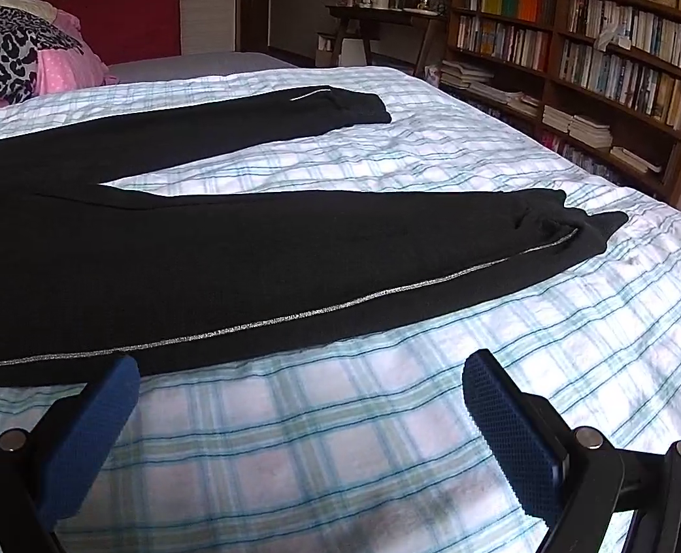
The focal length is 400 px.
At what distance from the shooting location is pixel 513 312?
0.691 feet

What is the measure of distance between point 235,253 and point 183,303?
5.3 centimetres

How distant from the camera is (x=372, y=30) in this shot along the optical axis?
321.0cm

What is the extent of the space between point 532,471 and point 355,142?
0.433 metres

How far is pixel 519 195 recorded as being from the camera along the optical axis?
1.142 ft

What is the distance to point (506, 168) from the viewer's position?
1.393ft

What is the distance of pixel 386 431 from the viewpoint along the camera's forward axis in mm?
152

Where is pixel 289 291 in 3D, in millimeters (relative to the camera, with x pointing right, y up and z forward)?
(-28, -8, 218)

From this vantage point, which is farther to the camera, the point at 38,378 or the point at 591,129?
the point at 591,129

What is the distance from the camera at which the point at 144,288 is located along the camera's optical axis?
0.209 metres

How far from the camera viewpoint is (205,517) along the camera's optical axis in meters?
0.113

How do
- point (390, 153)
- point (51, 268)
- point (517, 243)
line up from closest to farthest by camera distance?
point (51, 268) < point (517, 243) < point (390, 153)

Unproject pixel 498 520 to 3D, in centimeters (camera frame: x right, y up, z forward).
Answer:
(5.9, -9.0, 11.9)

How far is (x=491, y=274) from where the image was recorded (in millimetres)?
231

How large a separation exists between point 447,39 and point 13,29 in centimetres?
241.5

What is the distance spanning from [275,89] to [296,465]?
61.6cm

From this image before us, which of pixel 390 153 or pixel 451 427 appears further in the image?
pixel 390 153

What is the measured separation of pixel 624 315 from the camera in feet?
0.708

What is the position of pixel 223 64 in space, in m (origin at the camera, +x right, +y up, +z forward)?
(-0.639, 1.188, 1.971)

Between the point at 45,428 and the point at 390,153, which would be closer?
the point at 45,428

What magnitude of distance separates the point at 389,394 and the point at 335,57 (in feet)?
12.178

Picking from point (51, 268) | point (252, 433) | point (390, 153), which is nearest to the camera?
point (252, 433)

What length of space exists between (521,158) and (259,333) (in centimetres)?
41.6
